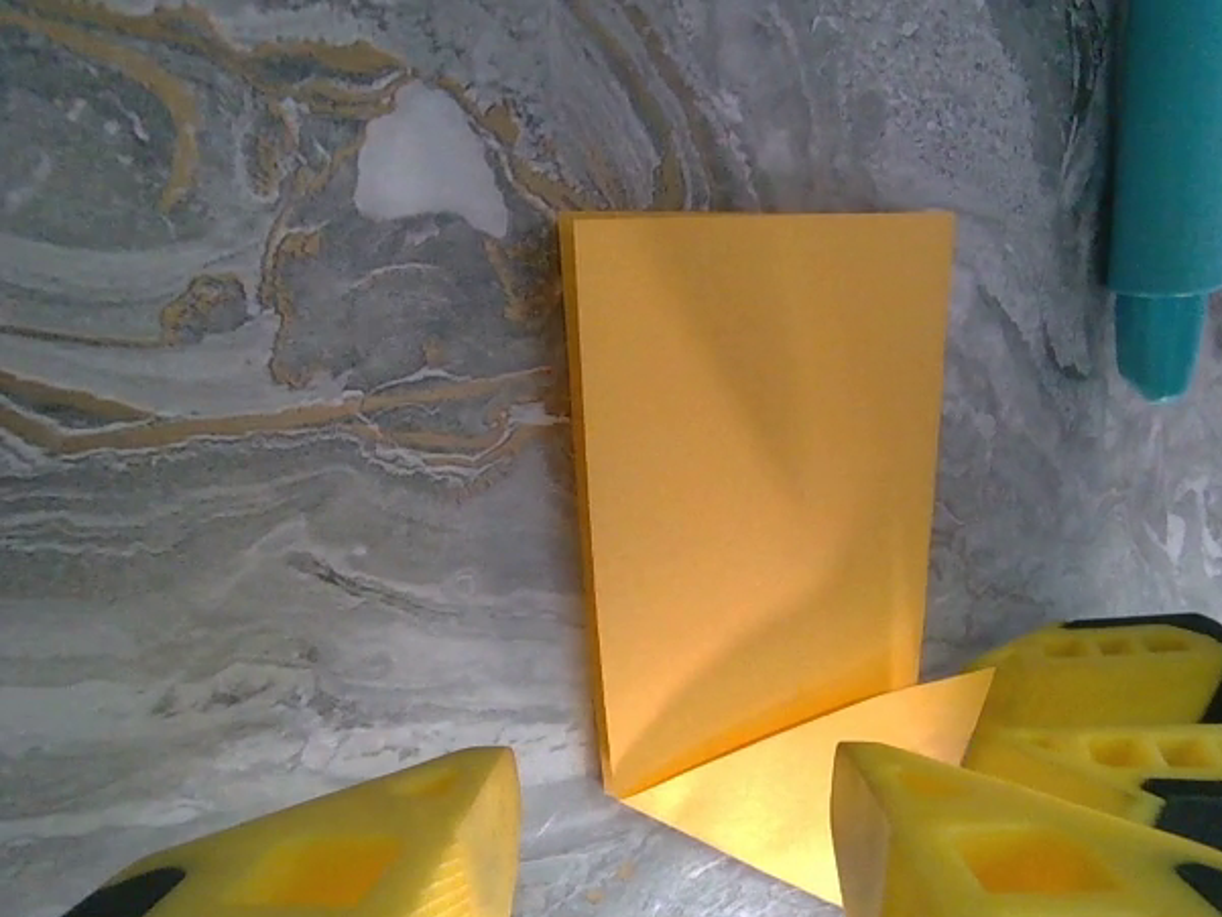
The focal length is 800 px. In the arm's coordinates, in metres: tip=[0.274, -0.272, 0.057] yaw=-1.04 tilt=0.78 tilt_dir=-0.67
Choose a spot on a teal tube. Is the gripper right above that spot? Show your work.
Teal tube: at (1190, 165)
Where the gripper would land: (485, 676)
Error right in the picture ≈ 0.208 m
Error up in the picture ≈ 0.097 m
Picture right, in the arm's axes = (cos(yaw), sin(yaw)) = (cos(-1.04), sin(-1.04)) = (0.506, -0.862)
Picture up, in the arm's axes = (-sin(yaw), cos(yaw)) = (0.862, 0.506)
Move = error right · picture right + error up · picture up = 0.208 · (0.506, -0.862) + 0.097 · (0.862, 0.506) = (0.189, -0.130) m
Goal = tip + move = (0.274, -0.272) + (0.189, -0.130) = (0.463, -0.402) m
Distance to move = √(0.189² + (-0.130)²) = 0.229 m
Lined up (within 0.02 m)? 0.229 ≥ 0.02, so no
